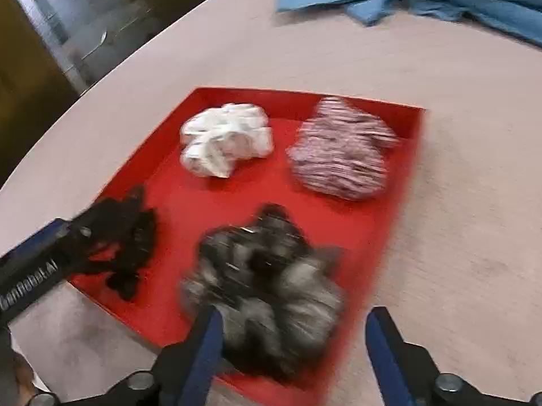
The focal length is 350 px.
<question>the white dotted scrunchie seen at (222, 140), width</question>
<answer>Probably around 7.7 cm.</answer>
<question>I'm trying to tell which is farther from the camera, the grey-black scrunchie seen at (265, 285) or the red tray seen at (364, 239).</question>
<answer>Probably the red tray.</answer>
<question>Measure how far the grey-black scrunchie seen at (265, 285) and the red tray seen at (364, 239) are from each other.</question>
<answer>Roughly 8.2 cm in a straight line.</answer>
<question>i need the depth for the white dotted scrunchie seen at (222, 140)</question>
<answer>25.7 cm or so.</answer>
<question>camera to the red checked scrunchie seen at (342, 160) distance pls</question>
<answer>It's about 23.2 cm away.</answer>
